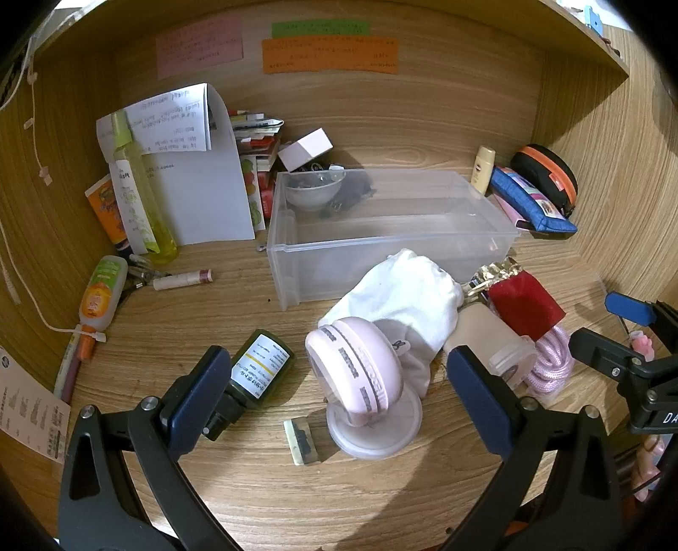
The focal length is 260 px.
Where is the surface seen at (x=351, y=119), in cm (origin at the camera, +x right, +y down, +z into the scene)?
(2.0, -24.6, 36.3)

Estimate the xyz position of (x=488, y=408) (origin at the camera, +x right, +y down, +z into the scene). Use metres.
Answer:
(0.049, 0.044, 0.066)

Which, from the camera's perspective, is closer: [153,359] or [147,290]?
[153,359]

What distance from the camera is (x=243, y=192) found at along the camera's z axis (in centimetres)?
29.0

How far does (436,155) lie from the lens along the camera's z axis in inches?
16.45

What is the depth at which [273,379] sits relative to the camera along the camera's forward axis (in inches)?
6.67

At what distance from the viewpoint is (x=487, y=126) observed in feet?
1.228

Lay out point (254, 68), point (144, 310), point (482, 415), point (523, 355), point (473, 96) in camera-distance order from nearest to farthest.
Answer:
1. point (482, 415)
2. point (523, 355)
3. point (144, 310)
4. point (254, 68)
5. point (473, 96)

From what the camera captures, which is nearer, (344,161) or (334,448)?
(334,448)

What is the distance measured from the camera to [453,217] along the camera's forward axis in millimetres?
361

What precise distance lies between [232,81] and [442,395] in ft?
1.545

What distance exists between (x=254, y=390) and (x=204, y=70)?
0.428m

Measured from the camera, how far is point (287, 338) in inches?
8.92

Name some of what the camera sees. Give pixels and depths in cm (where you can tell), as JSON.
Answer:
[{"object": "pink mini fan", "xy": [356, 377], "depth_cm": 11.4}, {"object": "lip balm", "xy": [182, 280], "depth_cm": 26.5}, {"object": "dark green bottle", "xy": [259, 373], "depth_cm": 16.3}, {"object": "white cloth pouch", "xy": [407, 293], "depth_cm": 18.0}, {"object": "clear plastic bin", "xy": [382, 237]}]

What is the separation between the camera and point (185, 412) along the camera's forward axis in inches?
2.48

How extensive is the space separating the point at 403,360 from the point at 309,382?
7.6cm

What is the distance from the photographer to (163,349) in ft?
0.686

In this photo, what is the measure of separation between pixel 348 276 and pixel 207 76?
14.59 inches
